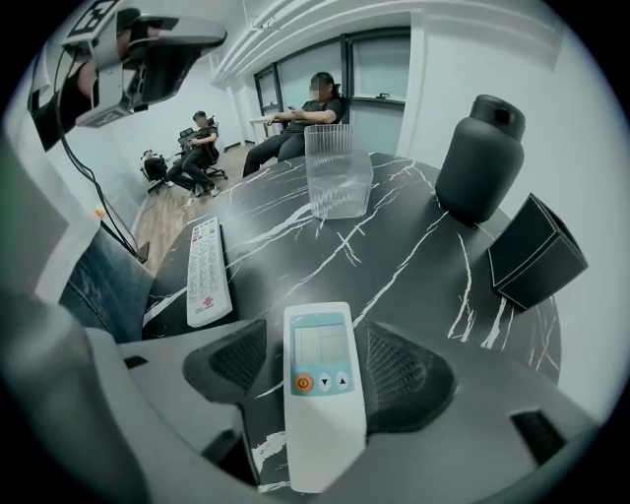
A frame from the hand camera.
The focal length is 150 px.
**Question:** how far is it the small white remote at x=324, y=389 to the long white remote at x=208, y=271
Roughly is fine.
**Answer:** 0.17m.

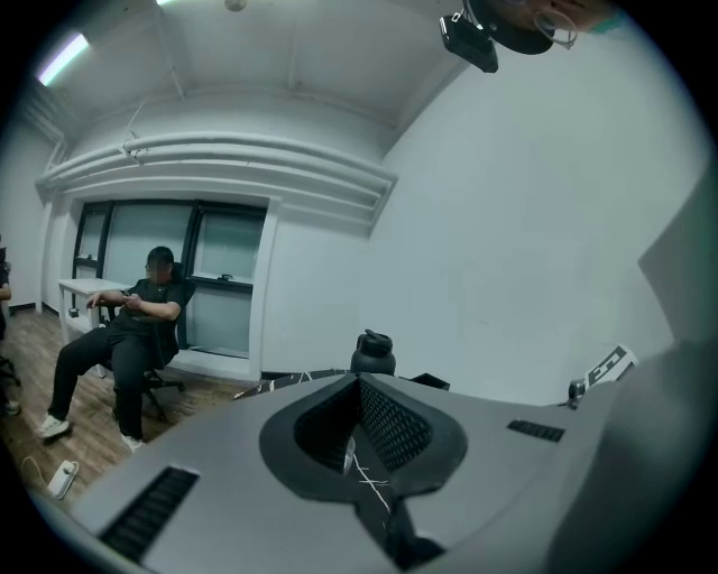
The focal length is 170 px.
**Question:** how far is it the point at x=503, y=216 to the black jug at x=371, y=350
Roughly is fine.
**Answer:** 0.64m.

